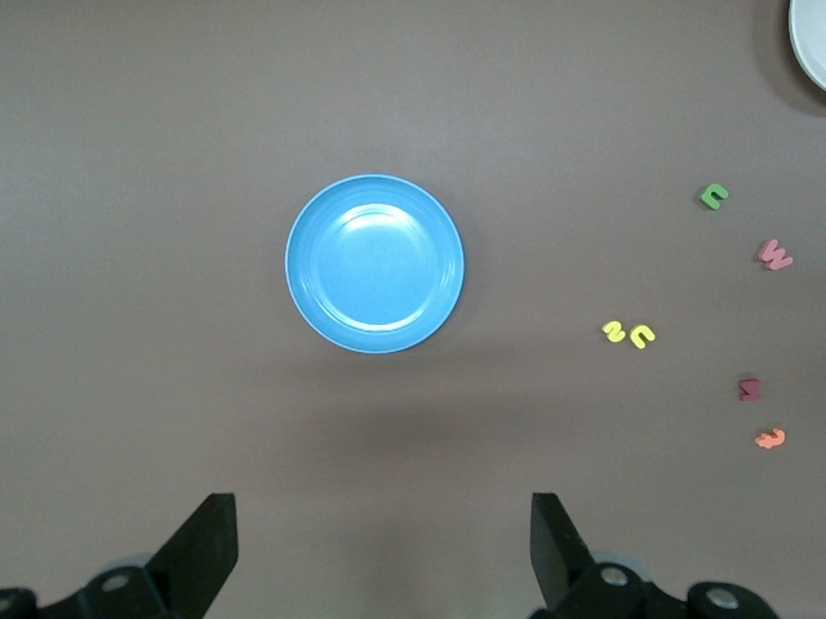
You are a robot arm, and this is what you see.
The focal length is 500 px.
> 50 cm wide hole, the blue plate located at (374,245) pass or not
Yes
